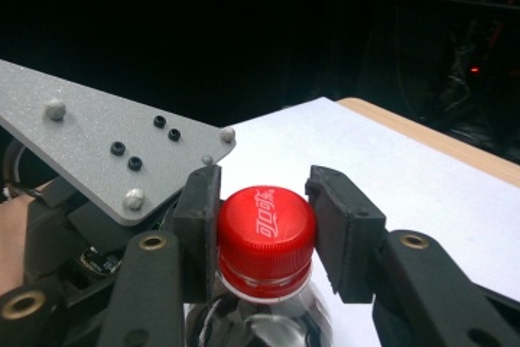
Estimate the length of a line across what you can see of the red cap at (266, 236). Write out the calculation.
Actual span ≈ 3.5 cm
Endpoints: (266, 187), (266, 301)
Span in pixels = 301 − 187 = 114 px
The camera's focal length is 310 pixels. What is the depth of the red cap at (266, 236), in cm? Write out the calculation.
Depth = focal length × actual span / span in pixels = 310 × 3.5 / 114 = 9.5 cm
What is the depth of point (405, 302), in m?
0.060
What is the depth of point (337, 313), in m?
0.275
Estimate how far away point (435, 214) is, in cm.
36.8
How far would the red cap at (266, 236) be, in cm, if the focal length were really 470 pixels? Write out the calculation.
Depth = focal length × actual span / span in pixels = 470 × 3.5 / 114 = 14.4 cm
